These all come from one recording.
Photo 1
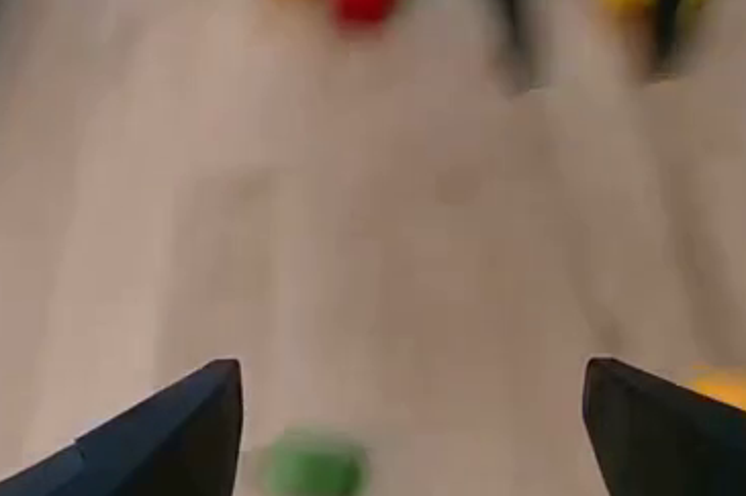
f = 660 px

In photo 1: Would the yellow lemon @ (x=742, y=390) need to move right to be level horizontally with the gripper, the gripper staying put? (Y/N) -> N
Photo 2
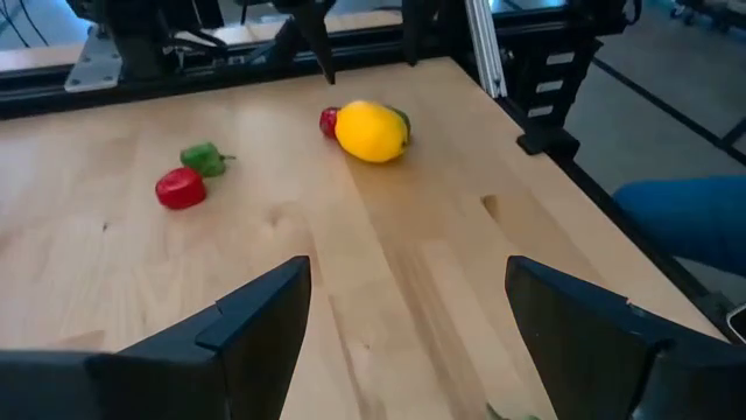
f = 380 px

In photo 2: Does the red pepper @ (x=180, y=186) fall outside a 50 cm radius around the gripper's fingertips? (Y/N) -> N
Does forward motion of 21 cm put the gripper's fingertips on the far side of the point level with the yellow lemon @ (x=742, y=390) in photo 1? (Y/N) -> Y
